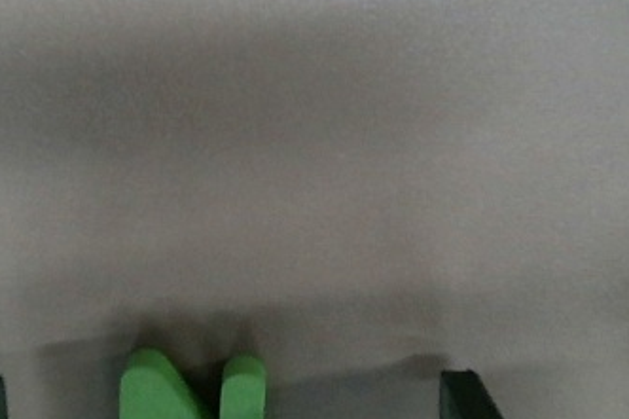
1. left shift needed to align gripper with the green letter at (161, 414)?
Yes.
